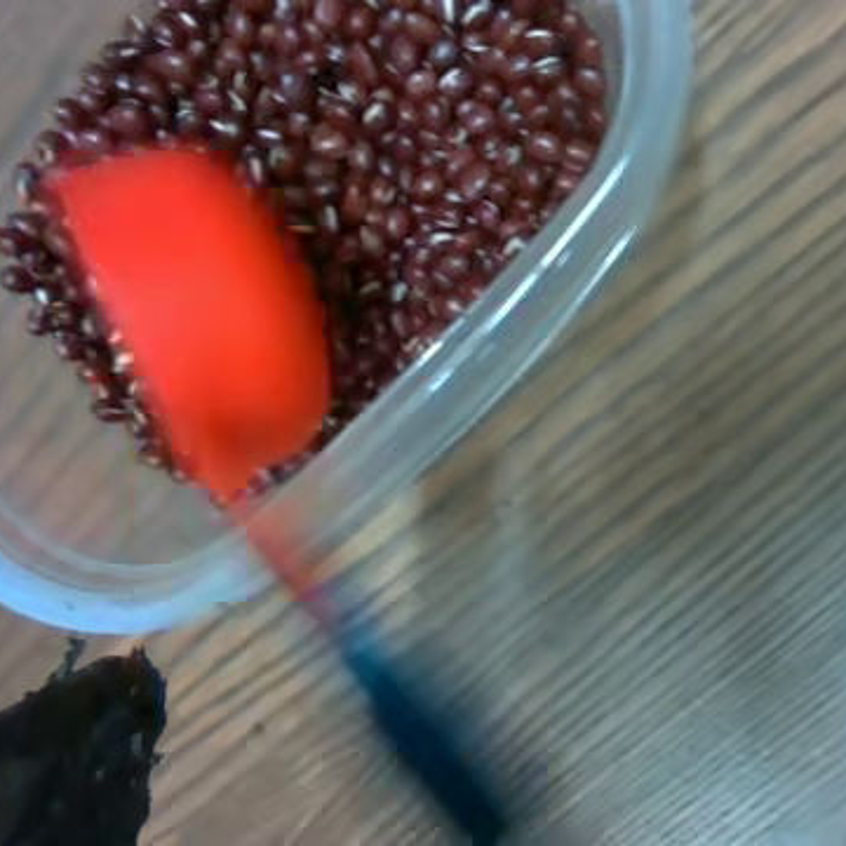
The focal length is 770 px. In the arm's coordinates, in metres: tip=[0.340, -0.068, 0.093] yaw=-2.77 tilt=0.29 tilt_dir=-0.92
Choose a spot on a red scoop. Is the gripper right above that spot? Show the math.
Red scoop: pixel (182, 306)
Spot straight below the gripper: (575, 497)
Offset right in the image ≈ -0.075 m
Offset up in the image ≈ 0.048 m
Image right, in the arm's axes = (cos(yaw), sin(yaw)) = (cos(-2.77), sin(-2.77)) = (-0.932, -0.363)
Image up, in the arm's axes = (-sin(yaw), cos(yaw)) = (0.363, -0.932)
Move = offset right · image right + offset up · image up = -0.075 · (-0.932, -0.363) + 0.048 · (0.363, -0.932) = (0.087, -0.018) m
Goal = tip + move = (0.340, -0.068) + (0.087, -0.018) = (0.427, -0.086) m
Distance to move = √(0.087² + (-0.018)²) = 0.089 m
Lined up (within 0.02 m)? 0.089 ≥ 0.02, so no
